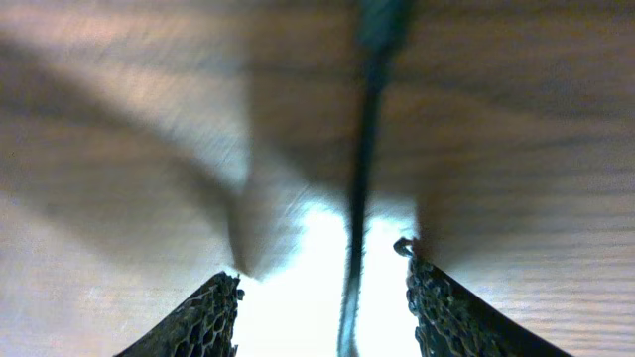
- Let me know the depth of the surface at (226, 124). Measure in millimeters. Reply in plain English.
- The surface at (226, 124) lies at roughly 86 mm from the camera.
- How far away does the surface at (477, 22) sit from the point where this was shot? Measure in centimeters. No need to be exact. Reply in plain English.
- From where the picture was taken, the surface at (477, 22) is about 7 cm away.
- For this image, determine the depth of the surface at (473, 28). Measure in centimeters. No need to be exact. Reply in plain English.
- The camera is separated from the surface at (473, 28) by 7 cm.
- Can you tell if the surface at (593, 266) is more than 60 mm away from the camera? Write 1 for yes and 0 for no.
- 1
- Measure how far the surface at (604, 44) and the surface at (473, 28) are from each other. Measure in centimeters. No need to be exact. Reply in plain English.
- A string stretched from the surface at (604, 44) to the surface at (473, 28) would measure 3 cm.
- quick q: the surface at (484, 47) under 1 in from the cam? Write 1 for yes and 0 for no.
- 0
